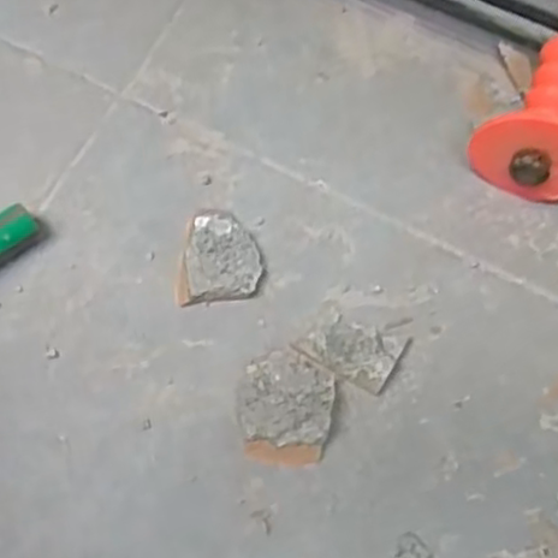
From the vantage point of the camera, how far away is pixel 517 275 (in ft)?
1.853

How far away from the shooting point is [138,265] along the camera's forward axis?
54.0 cm

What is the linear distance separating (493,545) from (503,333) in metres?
0.132

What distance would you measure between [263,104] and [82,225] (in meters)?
0.159

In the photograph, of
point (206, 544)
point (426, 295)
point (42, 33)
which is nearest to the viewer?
point (206, 544)

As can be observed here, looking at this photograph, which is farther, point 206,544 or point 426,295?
point 426,295

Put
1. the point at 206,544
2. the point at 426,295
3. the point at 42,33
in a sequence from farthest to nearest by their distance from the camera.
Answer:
the point at 42,33
the point at 426,295
the point at 206,544

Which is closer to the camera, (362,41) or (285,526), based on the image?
(285,526)

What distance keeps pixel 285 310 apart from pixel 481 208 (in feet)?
0.518

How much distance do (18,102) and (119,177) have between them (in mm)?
94

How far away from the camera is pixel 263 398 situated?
1.611ft

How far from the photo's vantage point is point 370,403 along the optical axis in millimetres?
513

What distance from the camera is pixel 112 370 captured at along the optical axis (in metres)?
0.505

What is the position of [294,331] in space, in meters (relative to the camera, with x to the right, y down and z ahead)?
(0.009, 0.033, 0.529)

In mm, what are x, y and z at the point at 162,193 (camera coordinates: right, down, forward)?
(-78, -57, 565)

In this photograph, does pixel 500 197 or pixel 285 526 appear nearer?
pixel 285 526

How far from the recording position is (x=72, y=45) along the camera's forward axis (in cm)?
61.8

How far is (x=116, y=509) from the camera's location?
0.474 metres

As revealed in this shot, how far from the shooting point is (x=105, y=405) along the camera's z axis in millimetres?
497

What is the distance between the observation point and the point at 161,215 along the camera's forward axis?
556 millimetres

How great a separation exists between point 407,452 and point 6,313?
0.863ft

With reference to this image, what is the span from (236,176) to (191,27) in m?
0.133

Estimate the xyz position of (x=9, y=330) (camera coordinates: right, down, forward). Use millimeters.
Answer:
(-170, 32, 513)
